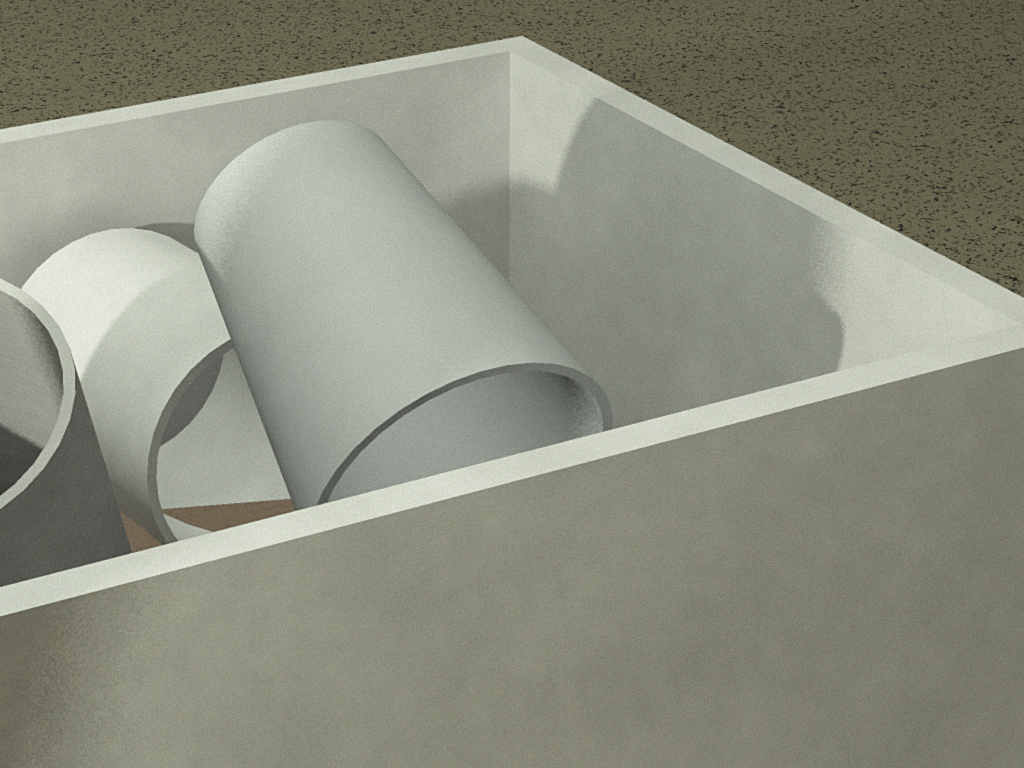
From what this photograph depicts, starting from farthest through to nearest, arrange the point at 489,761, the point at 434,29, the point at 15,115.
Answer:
1. the point at 434,29
2. the point at 15,115
3. the point at 489,761

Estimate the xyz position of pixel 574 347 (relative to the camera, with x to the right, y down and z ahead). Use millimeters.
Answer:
(22, -13, 989)

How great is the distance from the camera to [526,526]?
69.0cm

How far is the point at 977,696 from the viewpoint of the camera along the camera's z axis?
31.37 inches

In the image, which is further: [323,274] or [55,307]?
[55,307]

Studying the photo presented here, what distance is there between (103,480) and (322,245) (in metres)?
0.09

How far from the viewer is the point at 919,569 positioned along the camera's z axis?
0.77 meters

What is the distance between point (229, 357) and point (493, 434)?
0.17 meters

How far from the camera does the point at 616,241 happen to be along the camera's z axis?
0.95 metres

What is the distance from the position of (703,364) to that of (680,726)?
201mm

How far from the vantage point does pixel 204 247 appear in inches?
31.28

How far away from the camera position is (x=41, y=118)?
1.58 m

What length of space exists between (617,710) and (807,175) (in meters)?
0.81

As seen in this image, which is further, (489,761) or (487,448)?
(487,448)

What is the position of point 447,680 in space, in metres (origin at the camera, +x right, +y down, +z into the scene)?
(-0.016, 0.073, 0.695)

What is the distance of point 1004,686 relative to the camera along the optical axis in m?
0.80

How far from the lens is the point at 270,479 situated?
90.0 cm
